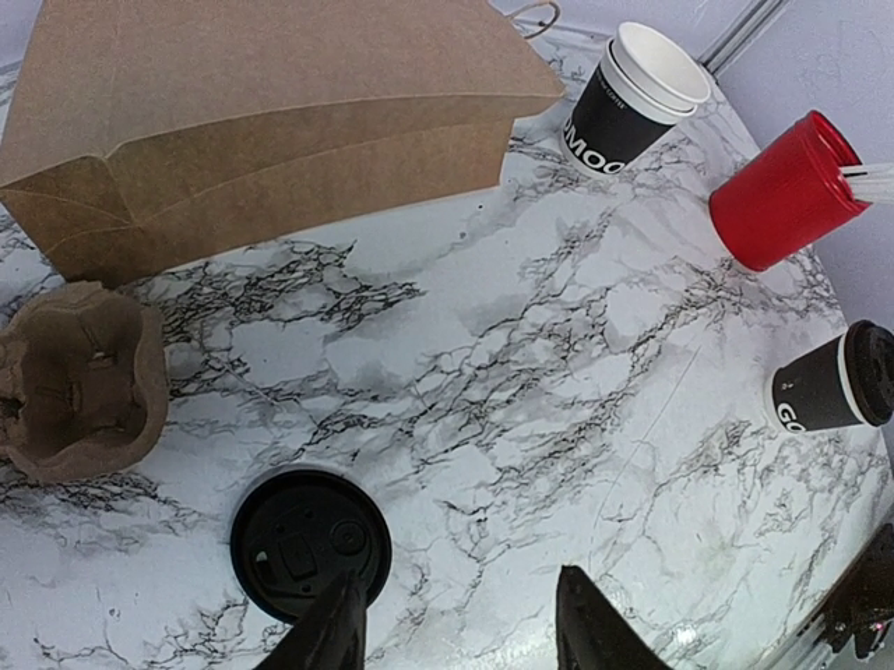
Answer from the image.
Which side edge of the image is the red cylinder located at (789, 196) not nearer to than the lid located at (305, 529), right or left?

Left.

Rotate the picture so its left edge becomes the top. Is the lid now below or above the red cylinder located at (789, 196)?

Above.

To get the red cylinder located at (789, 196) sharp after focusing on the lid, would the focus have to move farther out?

Yes.

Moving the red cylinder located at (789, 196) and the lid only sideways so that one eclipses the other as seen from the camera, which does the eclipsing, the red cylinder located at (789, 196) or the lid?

The lid.

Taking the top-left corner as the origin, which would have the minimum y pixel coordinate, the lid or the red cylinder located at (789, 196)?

The red cylinder.

